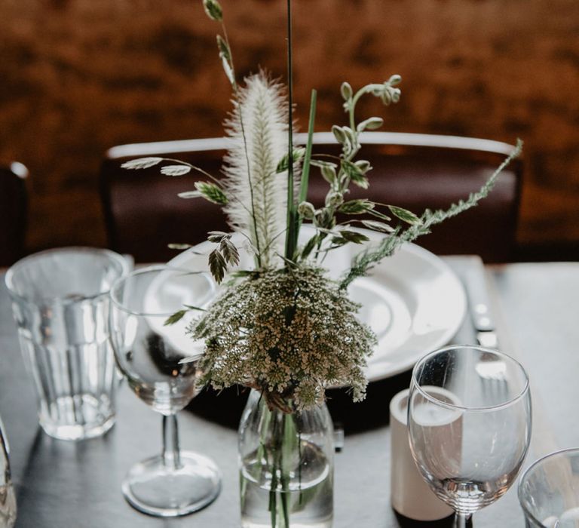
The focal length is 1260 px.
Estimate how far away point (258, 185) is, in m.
0.749
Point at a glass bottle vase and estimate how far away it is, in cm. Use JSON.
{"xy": [286, 466], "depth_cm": 77.2}
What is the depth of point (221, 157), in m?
1.271
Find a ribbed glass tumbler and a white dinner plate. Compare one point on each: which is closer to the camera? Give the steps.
Ribbed glass tumbler: at (68, 336), depth ~ 90.8 cm
White dinner plate: at (387, 300), depth ~ 105.2 cm
Depths: 90.8 < 105.2
Answer: ribbed glass tumbler
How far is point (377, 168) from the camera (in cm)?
127.3
